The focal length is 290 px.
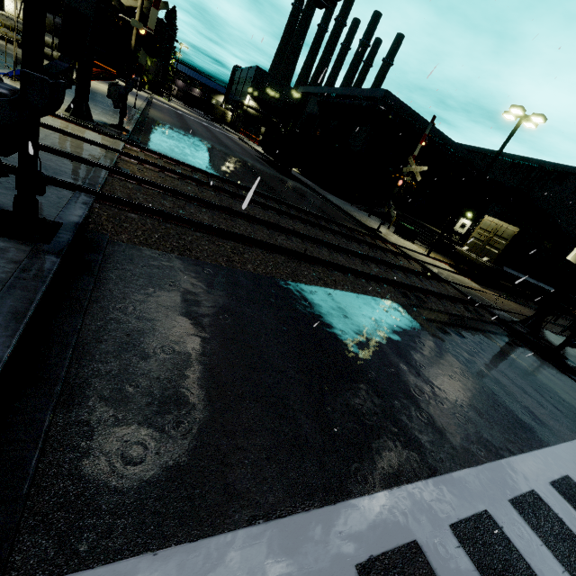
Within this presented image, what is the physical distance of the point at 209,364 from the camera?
3.66 metres

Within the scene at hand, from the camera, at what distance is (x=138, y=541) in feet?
6.57

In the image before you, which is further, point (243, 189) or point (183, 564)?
point (243, 189)

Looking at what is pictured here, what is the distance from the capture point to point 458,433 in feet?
15.3

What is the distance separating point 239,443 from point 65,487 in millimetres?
1413

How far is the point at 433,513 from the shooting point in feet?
10.5

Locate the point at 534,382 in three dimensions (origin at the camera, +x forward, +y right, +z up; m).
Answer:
(8.25, 7.05, -2.72)

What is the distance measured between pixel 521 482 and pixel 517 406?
275 centimetres

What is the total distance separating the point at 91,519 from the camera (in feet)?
6.55

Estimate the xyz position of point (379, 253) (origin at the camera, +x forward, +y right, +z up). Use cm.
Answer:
(1476, 468, 178)

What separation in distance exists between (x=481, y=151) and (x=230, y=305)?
6019 cm

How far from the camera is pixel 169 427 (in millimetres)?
2764

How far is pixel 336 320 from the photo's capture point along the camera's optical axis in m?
6.25

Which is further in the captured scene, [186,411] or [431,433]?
[431,433]

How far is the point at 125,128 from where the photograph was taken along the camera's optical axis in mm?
12742

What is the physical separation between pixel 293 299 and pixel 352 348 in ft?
5.32

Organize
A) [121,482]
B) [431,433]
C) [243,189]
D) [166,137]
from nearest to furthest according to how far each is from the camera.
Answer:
1. [121,482]
2. [431,433]
3. [243,189]
4. [166,137]

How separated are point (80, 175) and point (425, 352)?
8853 millimetres

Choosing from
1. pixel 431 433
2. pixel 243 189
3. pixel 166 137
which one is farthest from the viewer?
pixel 166 137

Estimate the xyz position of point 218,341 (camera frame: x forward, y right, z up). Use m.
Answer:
(4.09, -0.99, -0.76)

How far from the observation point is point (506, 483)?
411 centimetres

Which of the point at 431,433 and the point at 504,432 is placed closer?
the point at 431,433

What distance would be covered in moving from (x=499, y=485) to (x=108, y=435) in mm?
4977
